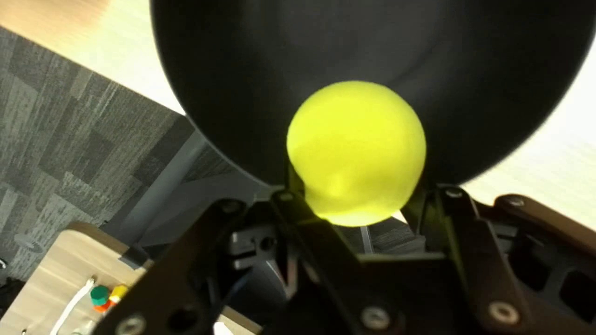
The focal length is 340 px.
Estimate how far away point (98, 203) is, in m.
1.926
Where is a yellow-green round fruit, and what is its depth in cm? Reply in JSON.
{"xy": [356, 140], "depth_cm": 13.9}
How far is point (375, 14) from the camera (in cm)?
18.6
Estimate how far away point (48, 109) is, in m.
1.550
